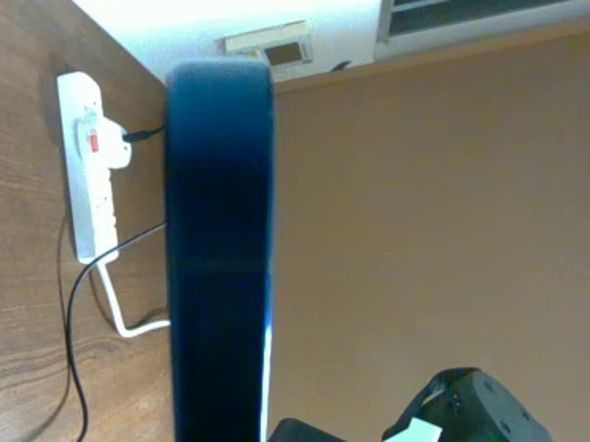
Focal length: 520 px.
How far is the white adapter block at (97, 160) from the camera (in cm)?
57.1
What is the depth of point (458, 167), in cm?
89.1
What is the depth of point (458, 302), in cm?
89.6
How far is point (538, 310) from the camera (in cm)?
86.3
